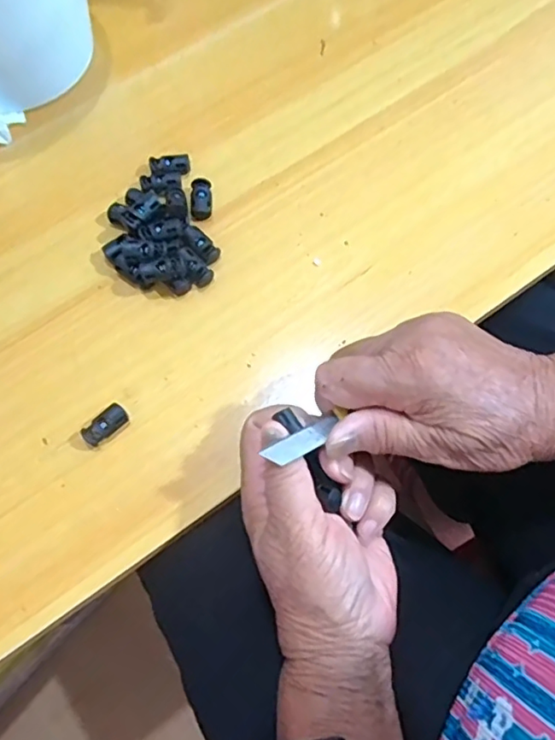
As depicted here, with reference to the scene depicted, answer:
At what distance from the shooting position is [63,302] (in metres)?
0.365

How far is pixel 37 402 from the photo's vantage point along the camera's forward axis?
1.123 ft

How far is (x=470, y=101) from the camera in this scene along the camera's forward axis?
1.333 ft

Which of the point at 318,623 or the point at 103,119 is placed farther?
the point at 103,119

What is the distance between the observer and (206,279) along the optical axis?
36.0 cm

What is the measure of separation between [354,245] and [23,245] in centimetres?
22.1

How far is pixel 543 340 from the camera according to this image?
1.173 feet

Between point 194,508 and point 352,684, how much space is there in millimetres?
122

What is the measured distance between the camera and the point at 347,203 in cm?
38.0

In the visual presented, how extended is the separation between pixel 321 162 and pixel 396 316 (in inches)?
4.82

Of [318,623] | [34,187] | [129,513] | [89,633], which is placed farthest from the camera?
[89,633]

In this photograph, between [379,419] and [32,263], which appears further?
[32,263]

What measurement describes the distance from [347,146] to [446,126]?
0.074 metres

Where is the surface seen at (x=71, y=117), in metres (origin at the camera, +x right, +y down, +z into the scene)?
(-0.149, -0.183, 0.410)

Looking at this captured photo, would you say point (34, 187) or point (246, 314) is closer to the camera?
point (246, 314)

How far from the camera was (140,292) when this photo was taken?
1.193ft

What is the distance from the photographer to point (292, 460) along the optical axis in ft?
0.891

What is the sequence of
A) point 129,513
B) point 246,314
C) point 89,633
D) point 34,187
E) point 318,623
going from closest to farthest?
point 318,623, point 129,513, point 246,314, point 34,187, point 89,633

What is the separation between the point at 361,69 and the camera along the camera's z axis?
41.7 cm

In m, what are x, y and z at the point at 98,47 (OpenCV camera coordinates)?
(-0.136, -0.245, 0.431)

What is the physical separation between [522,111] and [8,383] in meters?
0.398

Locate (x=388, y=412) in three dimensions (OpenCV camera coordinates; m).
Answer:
(0.053, 0.020, 0.272)

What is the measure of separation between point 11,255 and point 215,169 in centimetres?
14.9
